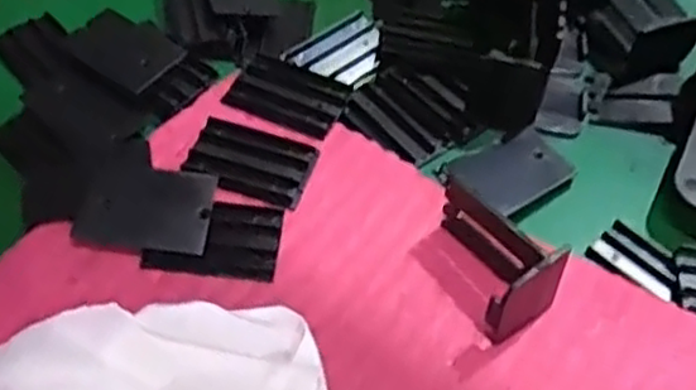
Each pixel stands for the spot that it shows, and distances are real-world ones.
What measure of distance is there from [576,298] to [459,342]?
0.173ft

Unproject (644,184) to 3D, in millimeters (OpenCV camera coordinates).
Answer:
(137, -5, 390)

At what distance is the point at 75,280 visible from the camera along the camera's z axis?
0.33 meters

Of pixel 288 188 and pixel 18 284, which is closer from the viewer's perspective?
pixel 18 284

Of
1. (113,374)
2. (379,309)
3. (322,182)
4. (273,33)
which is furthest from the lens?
(273,33)

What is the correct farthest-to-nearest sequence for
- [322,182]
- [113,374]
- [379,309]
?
[322,182]
[379,309]
[113,374]

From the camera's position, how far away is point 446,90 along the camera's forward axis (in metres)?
0.41

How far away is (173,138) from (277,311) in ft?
0.33

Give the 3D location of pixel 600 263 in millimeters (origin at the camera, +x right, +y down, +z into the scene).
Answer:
(107, 29, 360)

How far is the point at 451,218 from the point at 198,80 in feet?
0.47

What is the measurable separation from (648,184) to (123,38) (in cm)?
26.1

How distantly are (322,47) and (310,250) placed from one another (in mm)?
123

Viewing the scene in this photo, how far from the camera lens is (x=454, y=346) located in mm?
327

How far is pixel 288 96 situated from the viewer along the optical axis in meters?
0.40

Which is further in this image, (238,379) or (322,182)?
(322,182)

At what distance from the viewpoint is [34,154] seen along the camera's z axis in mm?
369

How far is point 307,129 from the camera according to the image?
386 millimetres

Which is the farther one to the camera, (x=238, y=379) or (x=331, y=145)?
(x=331, y=145)

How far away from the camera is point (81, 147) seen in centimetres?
37.5

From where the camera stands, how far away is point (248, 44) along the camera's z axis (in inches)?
16.54

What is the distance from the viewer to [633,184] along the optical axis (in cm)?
39.0

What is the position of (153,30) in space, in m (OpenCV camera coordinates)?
(-0.098, -0.083, 0.421)

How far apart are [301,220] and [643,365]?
0.15 metres
